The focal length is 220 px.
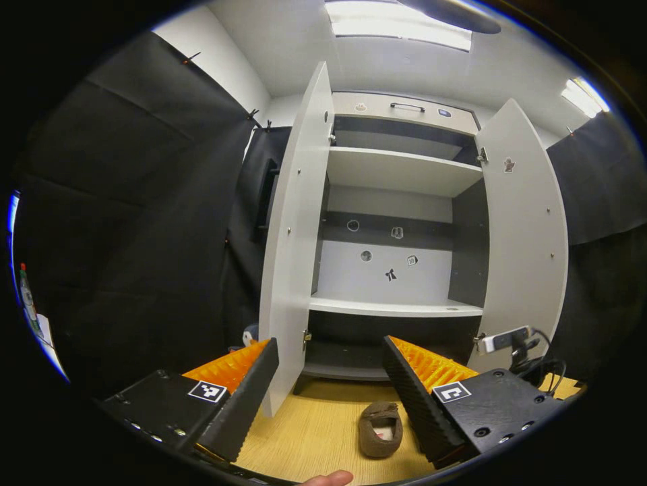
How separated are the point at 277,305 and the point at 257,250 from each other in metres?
0.807

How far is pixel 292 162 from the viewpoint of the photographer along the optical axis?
253mm

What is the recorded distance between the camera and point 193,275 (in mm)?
775

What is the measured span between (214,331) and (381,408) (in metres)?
0.829

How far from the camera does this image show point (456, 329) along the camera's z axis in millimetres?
546

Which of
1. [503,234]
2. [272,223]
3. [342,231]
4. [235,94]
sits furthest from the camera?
[235,94]

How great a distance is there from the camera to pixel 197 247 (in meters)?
0.798

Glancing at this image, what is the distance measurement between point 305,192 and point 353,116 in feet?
1.378

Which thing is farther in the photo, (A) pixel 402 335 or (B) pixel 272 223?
(A) pixel 402 335

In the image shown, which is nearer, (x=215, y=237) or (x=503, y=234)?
(x=503, y=234)

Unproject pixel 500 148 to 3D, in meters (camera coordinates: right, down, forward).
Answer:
(0.430, -0.272, 0.346)

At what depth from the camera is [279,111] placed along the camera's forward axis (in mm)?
1806

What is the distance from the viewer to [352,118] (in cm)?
56.1

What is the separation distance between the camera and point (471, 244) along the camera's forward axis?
55.5 centimetres

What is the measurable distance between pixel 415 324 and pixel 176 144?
1187mm

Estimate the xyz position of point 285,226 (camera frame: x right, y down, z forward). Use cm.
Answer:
(-4.6, -2.3, 25.6)

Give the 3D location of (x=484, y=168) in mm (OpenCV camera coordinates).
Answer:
(446, -242, 444)

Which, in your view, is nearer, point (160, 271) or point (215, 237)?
point (160, 271)

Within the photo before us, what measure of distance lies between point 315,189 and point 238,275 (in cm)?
76.4

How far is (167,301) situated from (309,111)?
0.820m

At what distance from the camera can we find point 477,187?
51.5 centimetres

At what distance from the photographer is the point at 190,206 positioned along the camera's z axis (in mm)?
750

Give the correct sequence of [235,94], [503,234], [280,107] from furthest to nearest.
[280,107]
[235,94]
[503,234]
